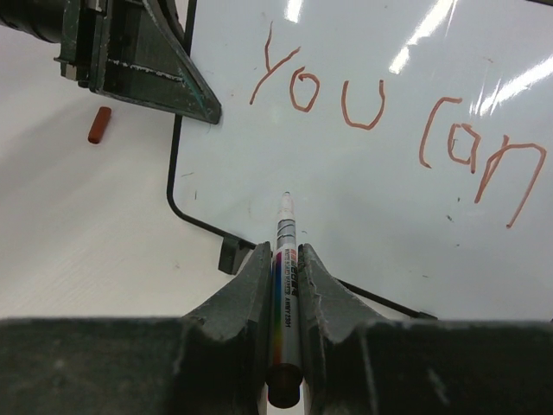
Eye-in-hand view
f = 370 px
Q: Which object, the surface at (50, 231) or the surface at (61, 108), has more distance to the camera?
A: The surface at (61, 108).
Q: Give the depth of the surface at (332, 62) relative to the camera. Round it.
A: ~0.23 metres.
Q: Work out how far the surface at (332, 62) is from the surface at (217, 233). Round it.
A: ~0.16 metres.
Q: Can you measure the surface at (10, 57) to the surface at (168, 101)? Round it.
A: ~0.31 metres.
Q: Which is the closer of the two, the surface at (217, 233) or the surface at (168, 101)?
A: The surface at (168, 101).
Q: How far is the surface at (44, 167) from where the picture was taken? Round it.
A: ~0.37 metres.
Q: Give me the depth of the surface at (10, 57). Round it.
A: ~0.44 metres.
